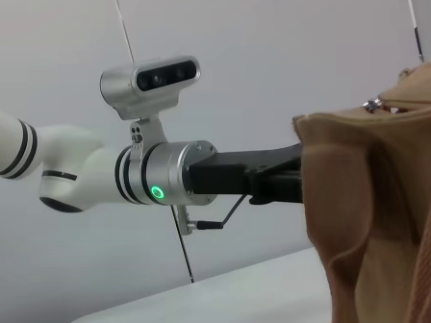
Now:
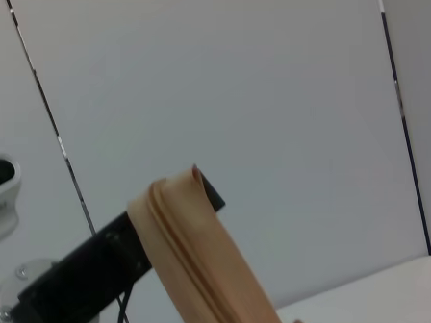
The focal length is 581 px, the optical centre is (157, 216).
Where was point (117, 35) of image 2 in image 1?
[198, 4]
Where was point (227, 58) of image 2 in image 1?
[285, 27]
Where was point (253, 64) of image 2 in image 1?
[306, 34]
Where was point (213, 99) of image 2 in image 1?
[272, 61]
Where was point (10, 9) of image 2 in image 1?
out of view
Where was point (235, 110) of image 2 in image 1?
[289, 71]
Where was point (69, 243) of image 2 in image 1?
hidden
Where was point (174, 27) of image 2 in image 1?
[243, 0]
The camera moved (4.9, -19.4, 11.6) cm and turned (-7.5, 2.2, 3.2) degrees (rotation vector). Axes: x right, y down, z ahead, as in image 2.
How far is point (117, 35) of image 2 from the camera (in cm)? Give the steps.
Same point in image 1: (198, 4)
Lens distortion: small
Without the rotation = (198, 4) rotated by (7.5, -2.2, -3.2) degrees = (163, -88)
Parallax in y = -88 − 35 = -123 px
Pixels from centre = -88 − 216 = -304 px
Depth = (focal length × move down − pixels from centre × move ahead) ÷ parallax = (581 × (-19.4) − (-304) × 11.6) ÷ (-123) = (-11271.4 − (-3526.4)) ÷ (-123) = -7745 ÷ (-123) = 63.0 cm
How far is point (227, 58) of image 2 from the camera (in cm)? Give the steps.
Same point in image 1: (285, 27)
Lens distortion: small
Without the rotation = (285, 27) rotated by (7.5, -2.2, -3.2) degrees = (255, -66)
Parallax in y = -66 − 58 = -124 px
Pixels from centre = -66 − 216 = -282 px
Depth = (focal length × move down − pixels from centre × move ahead) ÷ parallax = (581 × (-19.4) − (-282) × 11.6) ÷ (-124) = (-11271.4 − (-3271.2)) ÷ (-124) = -8000.2 ÷ (-124) = 64.5 cm
